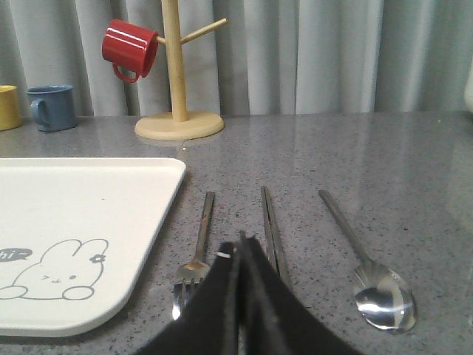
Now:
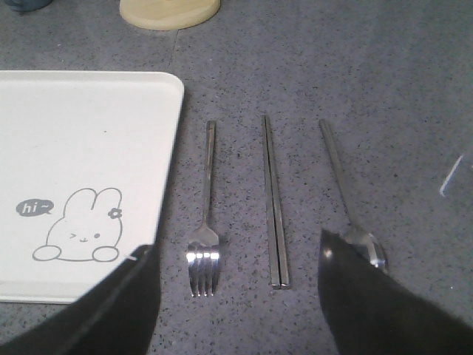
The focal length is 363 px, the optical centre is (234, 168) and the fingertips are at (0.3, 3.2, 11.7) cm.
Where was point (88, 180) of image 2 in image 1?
[75, 233]
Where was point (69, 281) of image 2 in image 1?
[28, 317]
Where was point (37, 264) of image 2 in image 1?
out of view
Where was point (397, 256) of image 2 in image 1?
[424, 295]
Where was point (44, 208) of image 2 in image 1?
[21, 255]
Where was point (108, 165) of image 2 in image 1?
[99, 222]
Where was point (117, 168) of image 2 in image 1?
[109, 224]
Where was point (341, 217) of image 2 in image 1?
[352, 261]
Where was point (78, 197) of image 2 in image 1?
[61, 246]
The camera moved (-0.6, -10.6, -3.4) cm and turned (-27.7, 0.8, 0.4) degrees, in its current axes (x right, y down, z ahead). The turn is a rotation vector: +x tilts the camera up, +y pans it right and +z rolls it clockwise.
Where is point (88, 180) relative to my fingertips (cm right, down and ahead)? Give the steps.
Match in image 1: (75, 233)
Lens distortion: small
Corrected for the turn = (75, 233) rotated by (27.7, -0.8, -0.4) degrees = (64, 54)
Parallax in y = 54 - 180 = -126 px
Pixels from centre = 54 - 168 = -114 px
Depth = (focal length · move down - pixels from centre · move ahead) / parallax = (363 · (-10.6) - (-114) · (-3.4)) / (-126) = (-3847.8 - 387.6) / (-126) = -4235.4 / (-126) = 33.6 cm
Right of the camera ≈ -13.4 cm
Down from the camera ≈ 1.1 cm
Offset = (right, down, depth) - fingertips = (-13.4, 1.1, 33.6) - (0.3, 3.2, 11.7) = (-13.7, -2.1, 21.9) cm
Would closing now pinch that exact spot? no
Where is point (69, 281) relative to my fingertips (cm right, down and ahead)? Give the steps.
Match in image 1: (28, 317)
Lens distortion: small
Corrected for the turn = (28, 317) rotated by (27.7, -0.8, -0.4) degrees = (37, 136)
Parallax in y = 136 - 281 = -145 px
Pixels from centre = 136 - 168 = -32 px
Depth = (focal length · move down - pixels from centre · move ahead) / parallax = (363 · (-10.6) - (-32) · (-3.4)) / (-145) = (-3847.8 - 108.8) / (-145) = -3956.6 / (-145) = 27.3 cm
Right of the camera ≈ -12.2 cm
Down from the camera ≈ 8.4 cm
Offset = (right, down, depth) - fingertips = (-12.2, 8.4, 27.3) - (0.3, 3.2, 11.7) = (-12.5, 5.2, 15.6) cm
Would closing now pinch that exact spot? no
